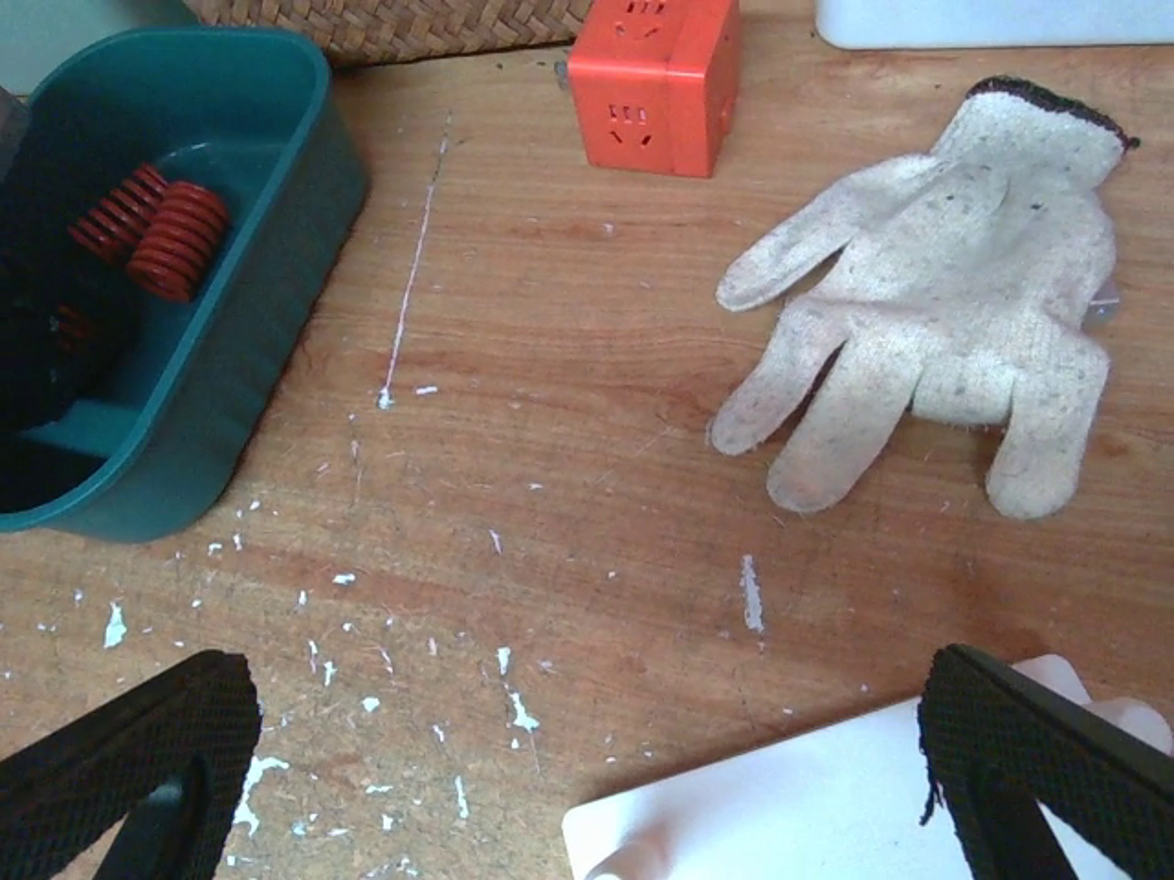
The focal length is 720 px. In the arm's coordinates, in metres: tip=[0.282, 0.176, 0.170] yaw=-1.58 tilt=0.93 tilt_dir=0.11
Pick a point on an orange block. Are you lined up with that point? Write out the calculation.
Orange block: at (653, 65)
Where the gripper would land if lowered straight down: (669, 742)
Gap right in the image ≈ 0.012 m, after correcting for the viewing angle (in raw pixels, the point is left of the landing spot)
Gap up in the image ≈ 0.243 m
Image right, in the arm's axes = (cos(yaw), sin(yaw)) = (cos(-1.58), sin(-1.58)) = (-0.009, -1.000)
Image up, in the arm's axes = (-sin(yaw), cos(yaw)) = (1.000, -0.009)
Move = gap right · image right + gap up · image up = 0.012 · (-0.009, -1.000) + 0.243 · (1.000, -0.009) = (0.243, -0.014) m
New position = tip + move = (0.282, 0.176) + (0.243, -0.014) = (0.525, 0.162) m
Length of the move = √(0.243² + (-0.014)²) = 0.243 m
Lined up (within 0.02 m)? 0.243 ≥ 0.02, so no
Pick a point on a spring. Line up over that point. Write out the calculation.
Spring: at (169, 264)
Where the gripper would land if lowered straight down: (669, 742)
Gap right in the image ≈ -0.220 m
Gap up in the image ≈ 0.205 m
Image right, in the arm's axes = (cos(yaw), sin(yaw)) = (cos(-1.58), sin(-1.58)) = (-0.009, -1.000)
Image up, in the arm's axes = (-sin(yaw), cos(yaw)) = (1.000, -0.009)
Move = gap right · image right + gap up · image up = -0.220 · (-0.009, -1.000) + 0.205 · (1.000, -0.009) = (0.207, 0.218) m
New position = tip + move = (0.282, 0.176) + (0.207, 0.218) = (0.489, 0.394) m
Length of the move = √(0.207² + 0.218²) = 0.301 m
Lined up before the move (within 0.02 m)? 0.301 ≥ 0.02, so no
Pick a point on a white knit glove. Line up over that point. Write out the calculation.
White knit glove: at (973, 266)
Where the gripper would land if lowered straight down: (669, 742)
Gap right in the image ≈ 0.122 m
Gap up in the image ≈ 0.157 m
Image right, in the arm's axes = (cos(yaw), sin(yaw)) = (cos(-1.58), sin(-1.58)) = (-0.009, -1.000)
Image up, in the arm's axes = (-sin(yaw), cos(yaw)) = (1.000, -0.009)
Move = gap right · image right + gap up · image up = 0.122 · (-0.009, -1.000) + 0.157 · (1.000, -0.009) = (0.156, -0.123) m
New position = tip + move = (0.282, 0.176) + (0.156, -0.123) = (0.438, 0.053) m
Length of the move = √(0.156² + (-0.123)²) = 0.199 m
Lined up before the move (within 0.02 m)? 0.199 ≥ 0.02, so no
